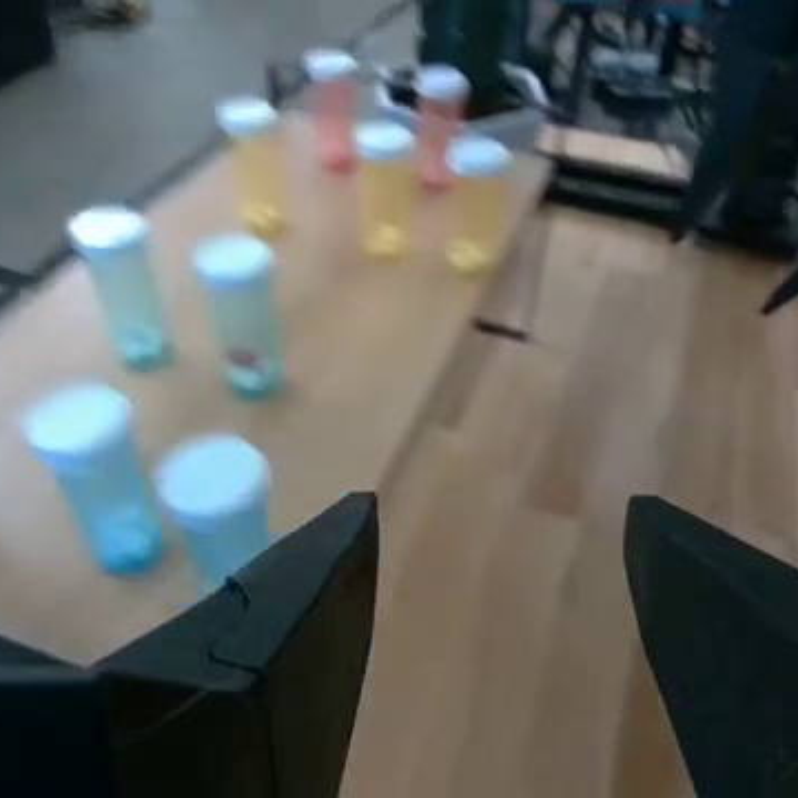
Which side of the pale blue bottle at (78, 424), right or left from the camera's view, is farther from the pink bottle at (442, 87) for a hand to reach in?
left
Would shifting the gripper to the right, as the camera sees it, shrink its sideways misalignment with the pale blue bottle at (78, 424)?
no
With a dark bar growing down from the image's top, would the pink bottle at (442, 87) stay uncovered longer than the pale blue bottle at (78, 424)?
no
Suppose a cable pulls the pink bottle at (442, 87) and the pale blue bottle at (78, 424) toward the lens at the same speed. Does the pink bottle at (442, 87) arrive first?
no
